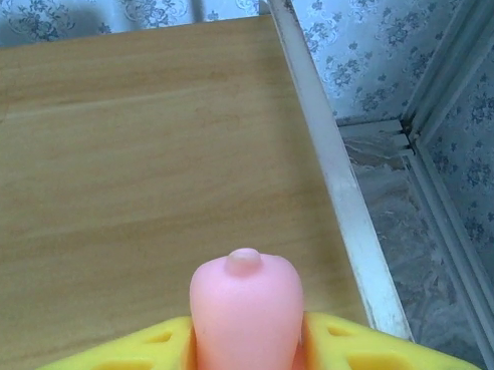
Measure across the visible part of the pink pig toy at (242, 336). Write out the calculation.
Actual size ~ 2.2 cm
Edge pixels: (196, 336), (299, 336)
Apparent size = 299 - 196 = 103 px
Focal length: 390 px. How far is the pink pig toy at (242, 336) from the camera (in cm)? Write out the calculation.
Distance = focal length * actual size / apparent size = 390 * 2.2 / 103 = 8.3 cm
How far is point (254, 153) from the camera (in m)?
0.183
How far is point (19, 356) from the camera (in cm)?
14.0
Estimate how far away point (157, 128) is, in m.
0.191
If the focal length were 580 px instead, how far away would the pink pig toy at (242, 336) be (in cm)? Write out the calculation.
Distance = focal length * actual size / apparent size = 580 * 2.2 / 103 = 12.4 cm
